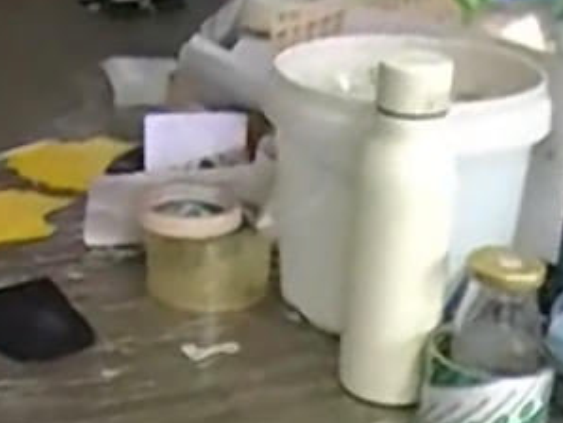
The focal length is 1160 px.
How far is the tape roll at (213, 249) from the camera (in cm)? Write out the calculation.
Opposite edges: (143, 246), (271, 246)
True size ≈ 10.7 cm
Size in the image = 271 - 143 = 128 px
Depth = focal length · true size / size in the image = 1160 · 10.7 / 128 = 97.0 cm
